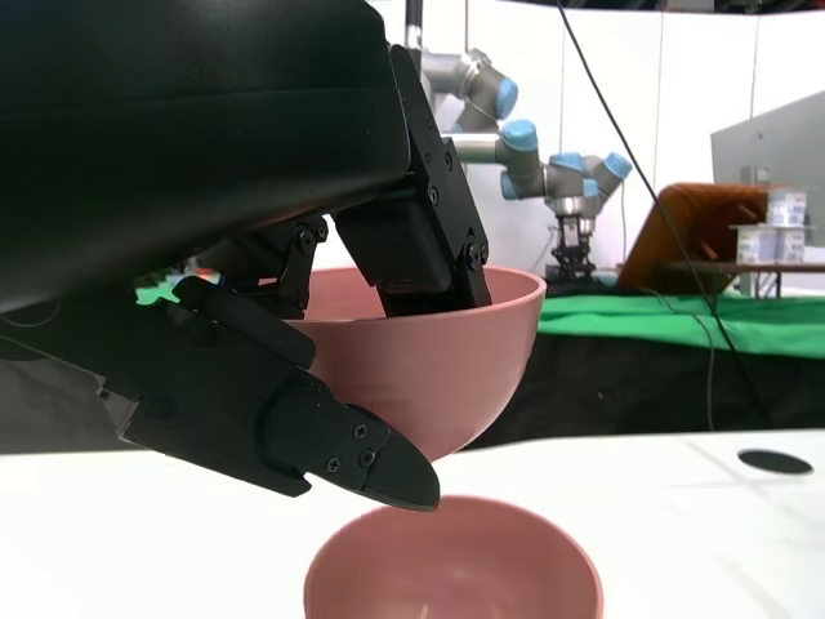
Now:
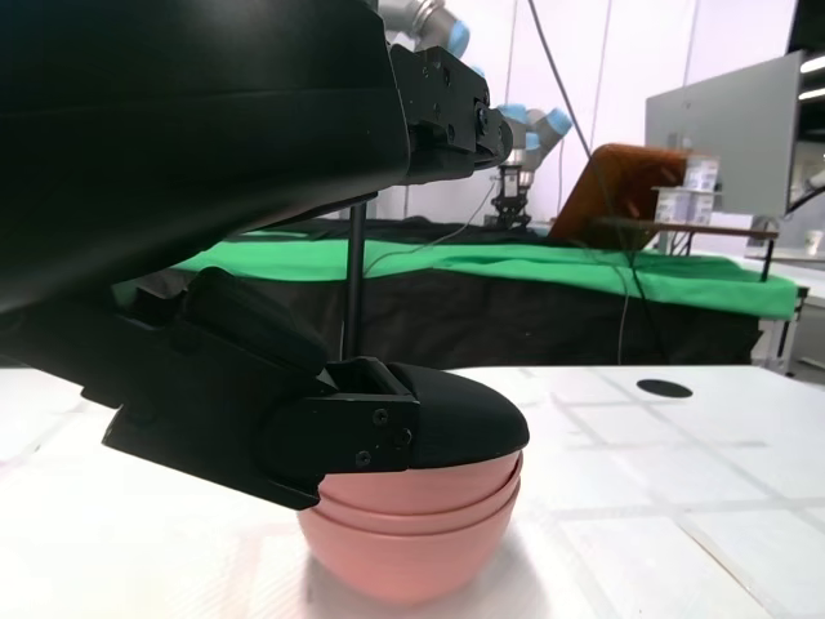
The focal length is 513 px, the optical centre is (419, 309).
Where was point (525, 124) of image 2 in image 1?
[581, 171]
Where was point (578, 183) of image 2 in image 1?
[644, 227]
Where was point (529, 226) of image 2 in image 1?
[594, 274]
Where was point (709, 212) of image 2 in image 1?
[801, 248]
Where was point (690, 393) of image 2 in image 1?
[809, 469]
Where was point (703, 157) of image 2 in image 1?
[787, 190]
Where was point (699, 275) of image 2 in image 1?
[796, 320]
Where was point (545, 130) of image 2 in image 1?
[604, 175]
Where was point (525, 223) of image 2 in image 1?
[589, 272]
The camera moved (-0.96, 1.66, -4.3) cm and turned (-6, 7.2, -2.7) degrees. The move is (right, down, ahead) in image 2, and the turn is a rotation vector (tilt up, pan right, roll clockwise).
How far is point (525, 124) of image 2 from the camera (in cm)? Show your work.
In image 1: (581, 171)
Lens distortion: small
Without the rotation = (581, 171) rotated by (6, -7.2, 2.7) degrees = (524, 123)
Shift in x = 524 − 525 = -1 px, too small to triangulate
Depth ≈ 123.8 cm
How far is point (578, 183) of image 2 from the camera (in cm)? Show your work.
In image 1: (644, 227)
Lens distortion: small
Without the rotation = (644, 227) rotated by (6, -7.2, 2.7) degrees = (579, 185)
Shift in y = 185 − 183 = 2 px, too small to triangulate
Depth ≈ 107.4 cm
